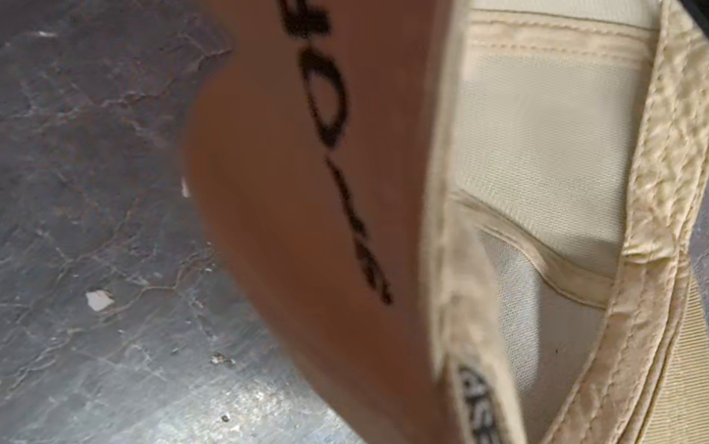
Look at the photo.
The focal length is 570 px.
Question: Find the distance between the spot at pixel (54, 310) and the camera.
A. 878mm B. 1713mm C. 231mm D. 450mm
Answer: C. 231mm

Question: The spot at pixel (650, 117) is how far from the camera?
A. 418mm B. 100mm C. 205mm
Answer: C. 205mm

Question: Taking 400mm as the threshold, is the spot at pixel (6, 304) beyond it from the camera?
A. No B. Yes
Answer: A. No

